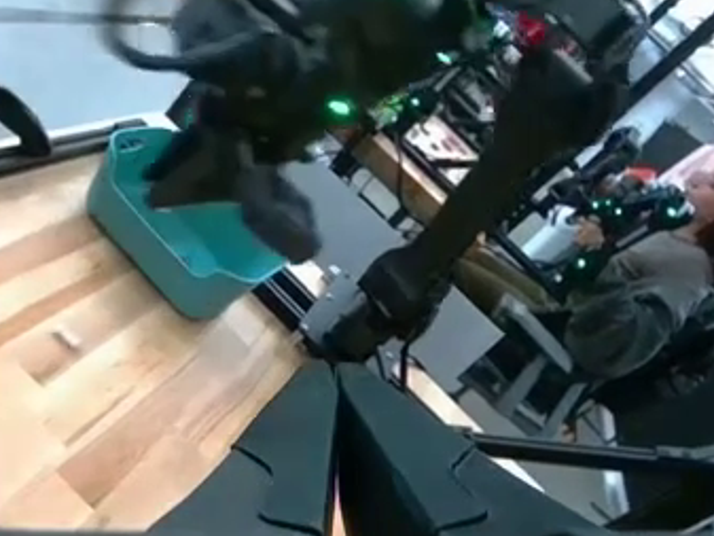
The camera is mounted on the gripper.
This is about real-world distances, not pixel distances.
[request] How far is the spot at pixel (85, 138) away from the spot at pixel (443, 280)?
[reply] The distance separating the spot at pixel (85, 138) and the spot at pixel (443, 280) is roughly 41.9 cm.
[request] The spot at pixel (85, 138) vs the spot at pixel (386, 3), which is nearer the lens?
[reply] Comparing how far the spot at pixel (85, 138) and the spot at pixel (386, 3) are from the camera, the nearer is the spot at pixel (386, 3).
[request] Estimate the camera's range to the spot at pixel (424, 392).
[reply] Looking through the camera, the spot at pixel (424, 392) is about 91.6 cm away.
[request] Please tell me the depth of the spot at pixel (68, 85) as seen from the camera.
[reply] The distance between the camera and the spot at pixel (68, 85) comes out to 264.8 cm.
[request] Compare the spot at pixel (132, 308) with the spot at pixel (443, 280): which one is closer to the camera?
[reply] Looking at the spot at pixel (132, 308) and the spot at pixel (443, 280), what sits nearer the lens is the spot at pixel (132, 308).
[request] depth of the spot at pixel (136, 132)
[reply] The camera sees the spot at pixel (136, 132) at a depth of 70.1 cm.
